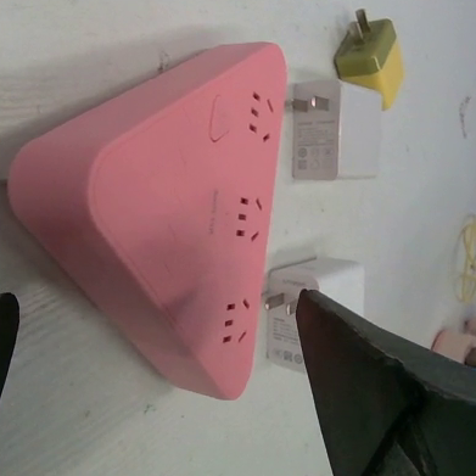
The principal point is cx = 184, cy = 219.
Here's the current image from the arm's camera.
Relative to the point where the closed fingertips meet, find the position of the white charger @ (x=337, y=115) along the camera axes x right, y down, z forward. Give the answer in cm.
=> 9.0, -8.0, 10.3
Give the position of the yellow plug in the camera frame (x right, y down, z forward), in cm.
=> 11.0, -9.6, 28.4
